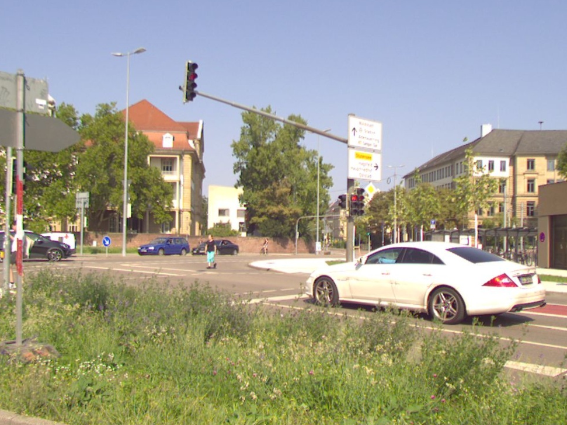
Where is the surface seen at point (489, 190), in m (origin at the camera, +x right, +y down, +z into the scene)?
(8.80, -0.92, 25.19)

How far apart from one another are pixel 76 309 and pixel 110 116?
73721 mm

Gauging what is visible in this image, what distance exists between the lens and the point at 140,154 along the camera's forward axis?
251ft

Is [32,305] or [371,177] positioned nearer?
[32,305]

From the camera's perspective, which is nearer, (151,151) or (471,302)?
(471,302)

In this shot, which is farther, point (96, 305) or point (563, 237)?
point (563, 237)

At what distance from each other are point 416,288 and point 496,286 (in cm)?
140

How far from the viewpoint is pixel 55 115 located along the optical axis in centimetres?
593

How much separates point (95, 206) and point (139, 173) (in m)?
7.09

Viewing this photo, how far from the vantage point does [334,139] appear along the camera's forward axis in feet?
72.6

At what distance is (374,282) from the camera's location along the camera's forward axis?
11334mm

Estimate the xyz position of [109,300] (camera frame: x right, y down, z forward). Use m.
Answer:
(-2.53, 1.25, 8.35)

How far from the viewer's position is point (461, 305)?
9967 millimetres

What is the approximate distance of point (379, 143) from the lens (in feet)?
77.0

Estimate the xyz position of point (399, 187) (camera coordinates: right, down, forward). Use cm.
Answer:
(859, -181, 4344)

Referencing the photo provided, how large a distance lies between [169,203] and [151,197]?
2.84 metres

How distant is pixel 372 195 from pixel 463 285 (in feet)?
43.4

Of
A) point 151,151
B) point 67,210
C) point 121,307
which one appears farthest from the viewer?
point 151,151

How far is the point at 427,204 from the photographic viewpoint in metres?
32.2

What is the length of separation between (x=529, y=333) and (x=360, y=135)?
14.3 meters

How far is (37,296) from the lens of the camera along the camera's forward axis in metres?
8.61

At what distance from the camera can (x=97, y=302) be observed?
8.14m

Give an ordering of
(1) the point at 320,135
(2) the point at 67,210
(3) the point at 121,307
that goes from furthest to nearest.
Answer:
1. (2) the point at 67,210
2. (1) the point at 320,135
3. (3) the point at 121,307
